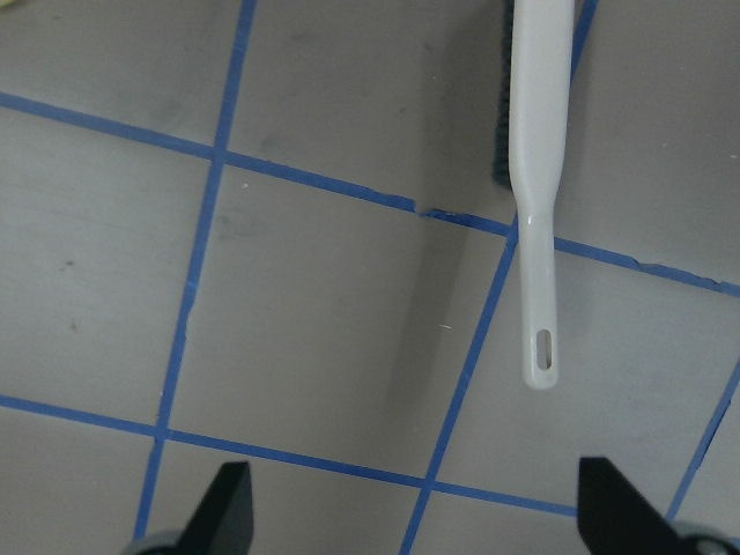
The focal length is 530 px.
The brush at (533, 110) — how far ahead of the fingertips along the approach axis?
about 21.2cm
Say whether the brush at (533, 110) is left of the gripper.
no
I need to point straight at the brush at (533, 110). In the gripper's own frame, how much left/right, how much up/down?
right 9.5cm, up 15.2cm
